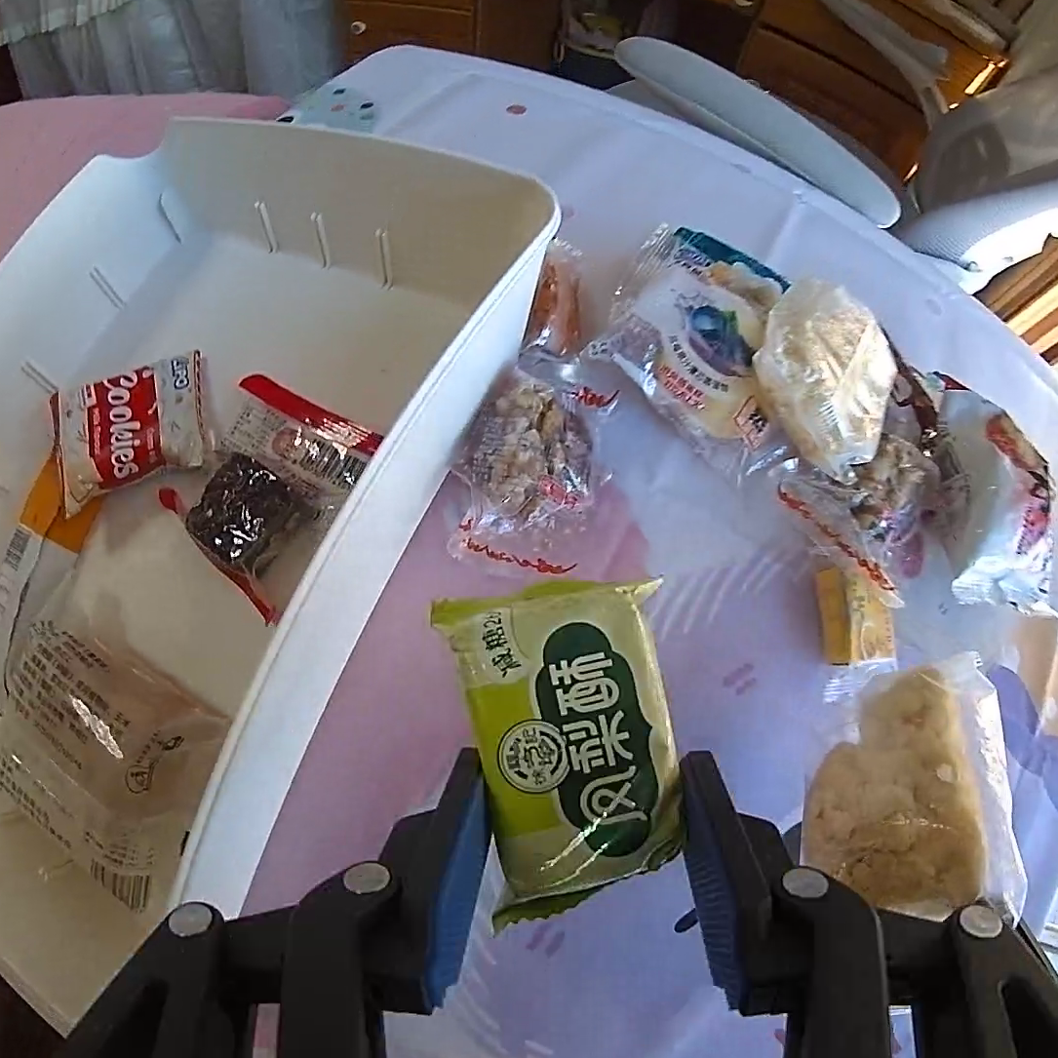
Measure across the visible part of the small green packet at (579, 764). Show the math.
Physical span ≈ 6.0 cm
Endpoints: (541, 583), (604, 883)
Apparent span = √((604 - 541)² + (883 - 583)²) = 307 px
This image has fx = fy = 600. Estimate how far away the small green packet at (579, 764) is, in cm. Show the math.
Depth = focal length × physical span / apparent span = 600 × 6.0 / 307 = 11.7 cm
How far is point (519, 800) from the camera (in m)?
0.108
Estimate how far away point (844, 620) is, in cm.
22.6
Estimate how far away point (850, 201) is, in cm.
30.2
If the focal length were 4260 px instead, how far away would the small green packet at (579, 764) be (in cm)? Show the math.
Depth = focal length × physical span / apparent span = 4260 × 6.0 / 307 = 83.3 cm
